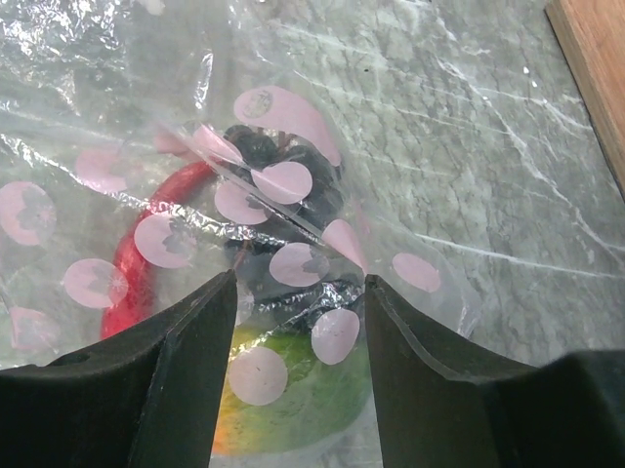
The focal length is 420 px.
Measured from the camera, the point at (578,178) is 11 inches away.
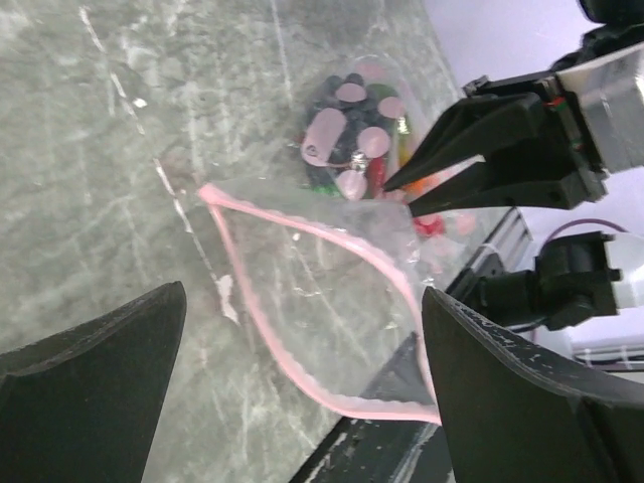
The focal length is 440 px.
Measured from the camera, the point at (44,24) is 9 inches away.
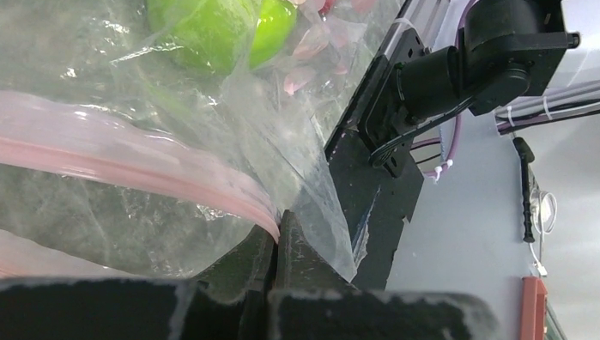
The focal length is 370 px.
Measured from the camera, the point at (288,199) is 10 inches away.
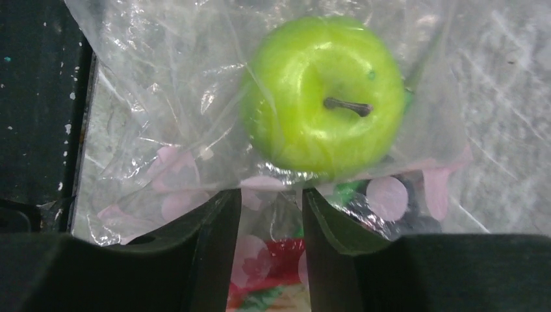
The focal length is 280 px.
Measured from the camera, the point at (514,99) is 8 inches away.
